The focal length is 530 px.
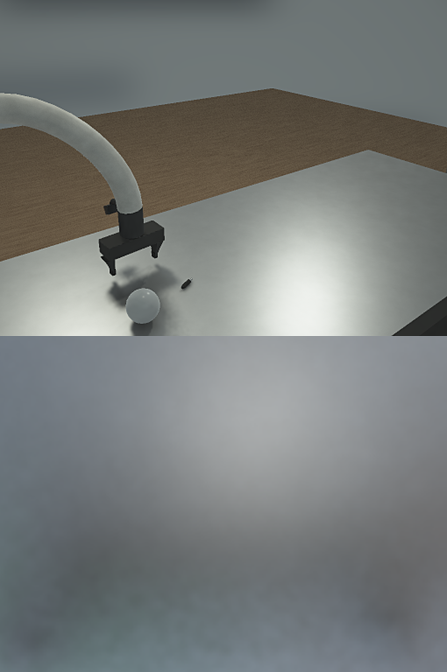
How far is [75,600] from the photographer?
12.9 cm

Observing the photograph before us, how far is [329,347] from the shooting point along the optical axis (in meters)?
0.11

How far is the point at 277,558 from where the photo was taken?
0.12 meters

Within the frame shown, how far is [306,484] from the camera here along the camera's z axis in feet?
0.39

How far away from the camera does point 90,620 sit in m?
0.13

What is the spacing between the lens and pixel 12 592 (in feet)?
0.42

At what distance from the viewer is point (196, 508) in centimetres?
12.0

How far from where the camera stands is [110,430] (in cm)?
11.4
